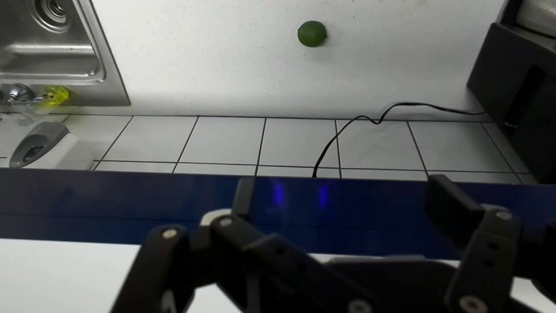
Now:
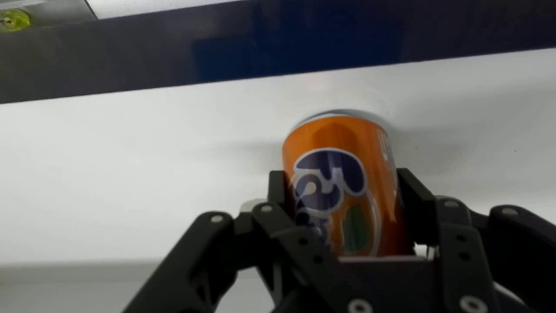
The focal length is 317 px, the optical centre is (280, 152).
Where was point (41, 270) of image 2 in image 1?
out of view
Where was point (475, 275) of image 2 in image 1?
on the gripper
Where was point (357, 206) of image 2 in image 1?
out of view
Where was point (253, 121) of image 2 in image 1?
hidden
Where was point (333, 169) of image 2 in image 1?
out of view
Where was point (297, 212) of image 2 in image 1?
out of view
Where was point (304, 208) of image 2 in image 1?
out of view
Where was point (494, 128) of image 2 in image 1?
hidden
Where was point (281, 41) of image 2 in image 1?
[333, 222]
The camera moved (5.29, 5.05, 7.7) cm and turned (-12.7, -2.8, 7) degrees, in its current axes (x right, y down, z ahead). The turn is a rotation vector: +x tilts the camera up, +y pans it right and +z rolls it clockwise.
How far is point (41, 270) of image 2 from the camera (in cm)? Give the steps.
Same point in image 1: out of view, so can't triangulate
Depth by eye ≈ 39.2 cm
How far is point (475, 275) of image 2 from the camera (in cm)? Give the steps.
Same point in image 1: it moves with the camera, so can't triangulate
Depth by eye ≈ 7.8 cm
